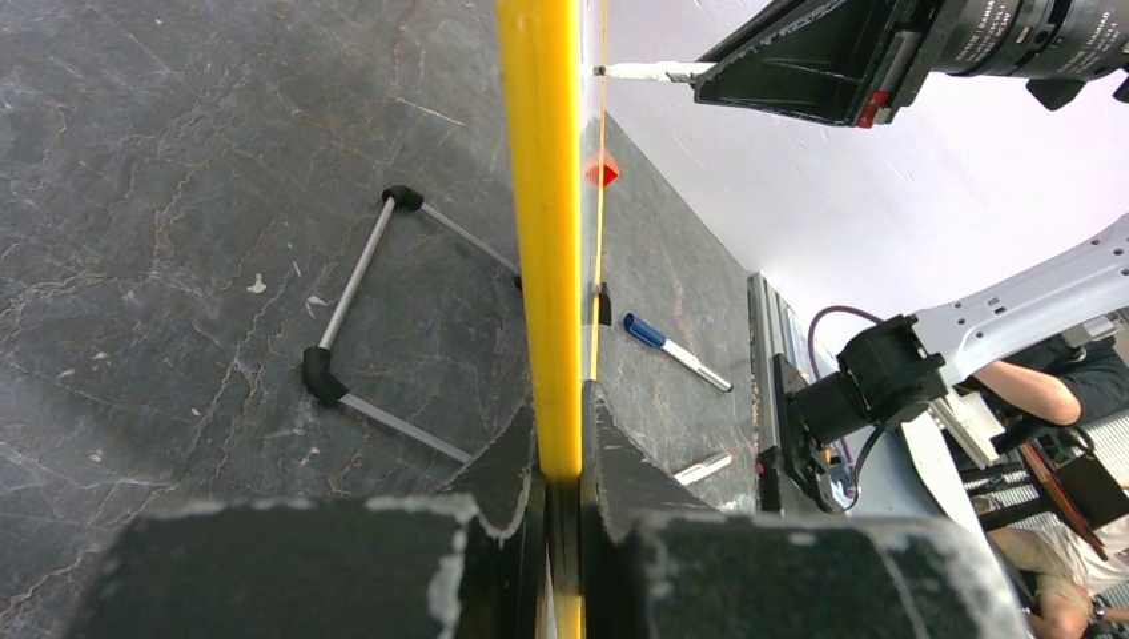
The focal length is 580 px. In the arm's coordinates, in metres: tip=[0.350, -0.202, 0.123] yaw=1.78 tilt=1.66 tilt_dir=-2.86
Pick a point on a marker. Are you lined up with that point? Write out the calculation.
Marker: at (641, 329)
Going straight down, the gripper lands at: (360, 548)
Gap right in the picture ≈ 0.179 m
Gap up in the picture ≈ 0.234 m
Picture right, in the arm's axes = (cos(yaw), sin(yaw)) = (cos(1.78), sin(1.78)) = (-0.208, 0.978)
Picture up, in the arm's axes = (-sin(yaw), cos(yaw)) = (-0.978, -0.208)
Move = gap right × picture right + gap up × picture up = 0.179 × (-0.208, 0.978) + 0.234 × (-0.978, -0.208) = (-0.266, 0.126) m
Target = tip + move = (0.350, -0.202) + (-0.266, 0.126) = (0.084, -0.076) m
Length of the move = √((-0.266)² + 0.126²) = 0.294 m
Lined up (within 0.02 m)? 0.294 ≥ 0.02, so no
